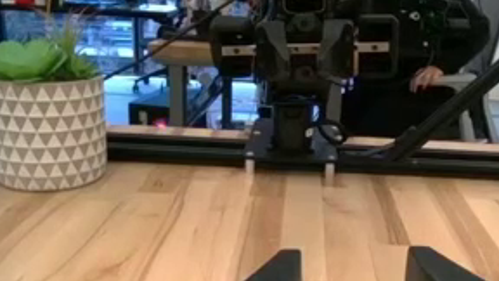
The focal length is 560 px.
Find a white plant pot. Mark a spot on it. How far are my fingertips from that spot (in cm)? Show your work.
Where the fingertips would meet: at (360, 274), depth ≈ 11.0 cm
White plant pot: at (45, 117), depth ≈ 62.7 cm
Forward = object depth − fingertip depth = 62.7 − 11.0 = 51.7 cm
Right of the fingertips ≈ -30.4 cm
Down from the fingertips ≈ -8.5 cm
Distance = √(forward² + right² + down²) = √(51.7² + (-30.4)² + (-8.5)²) = 60.6 cm
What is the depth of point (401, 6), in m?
2.029
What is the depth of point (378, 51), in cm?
59.0
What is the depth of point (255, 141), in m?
0.798
